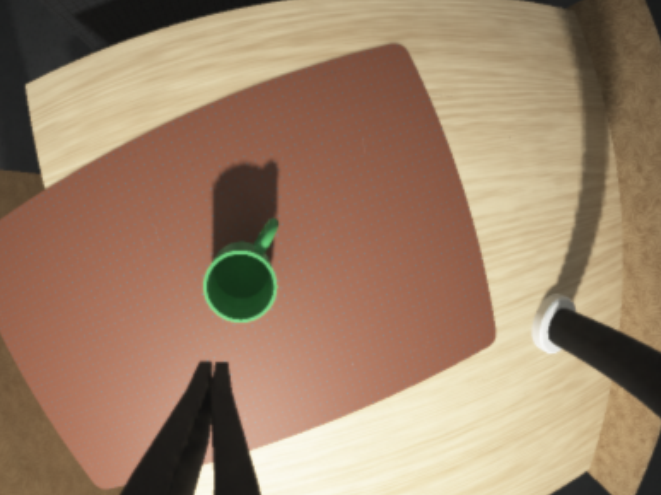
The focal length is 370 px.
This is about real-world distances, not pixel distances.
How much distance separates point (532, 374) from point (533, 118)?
388 mm

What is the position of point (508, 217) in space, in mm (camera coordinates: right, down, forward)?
(249, -46, 478)

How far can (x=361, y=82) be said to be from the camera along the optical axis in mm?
413

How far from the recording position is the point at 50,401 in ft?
1.194

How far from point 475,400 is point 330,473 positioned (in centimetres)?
24.3

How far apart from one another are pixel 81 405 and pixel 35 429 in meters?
0.292

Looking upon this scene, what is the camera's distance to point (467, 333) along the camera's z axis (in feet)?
1.579

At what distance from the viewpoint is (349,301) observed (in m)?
0.437

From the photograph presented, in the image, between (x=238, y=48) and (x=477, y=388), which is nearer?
(x=238, y=48)

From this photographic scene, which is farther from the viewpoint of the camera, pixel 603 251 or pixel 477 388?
pixel 603 251

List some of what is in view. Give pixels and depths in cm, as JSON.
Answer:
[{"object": "mug", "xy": [243, 279], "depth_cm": 40.3}]

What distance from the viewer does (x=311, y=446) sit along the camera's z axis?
0.454 metres

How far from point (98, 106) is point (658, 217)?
833 millimetres

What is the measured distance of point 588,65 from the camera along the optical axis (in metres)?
0.497

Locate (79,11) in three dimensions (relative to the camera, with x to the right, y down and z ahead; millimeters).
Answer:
(-418, -457, 468)

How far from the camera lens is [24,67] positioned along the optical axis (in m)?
0.803

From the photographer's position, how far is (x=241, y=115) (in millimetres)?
387

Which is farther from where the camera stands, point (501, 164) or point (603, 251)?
point (603, 251)
